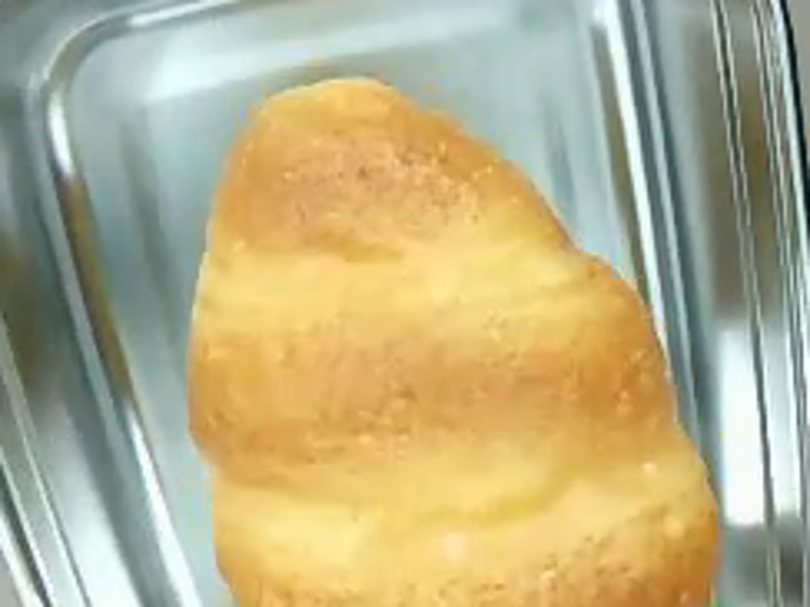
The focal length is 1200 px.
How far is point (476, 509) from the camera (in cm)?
9.8
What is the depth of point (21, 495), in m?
0.172
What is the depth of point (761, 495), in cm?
20.8
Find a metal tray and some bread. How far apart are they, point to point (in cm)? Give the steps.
Metal tray: at (569, 1), depth ≈ 20.9 cm
Bread: at (459, 482), depth ≈ 9.8 cm
Difference in the image plane ≈ 6.5 cm
Depth difference = 20.9 − 9.8 = 11.1 cm
Distance = √(difference in the image plane² + depth difference²) = √(6.5² + 11.1²) = 12.9 cm
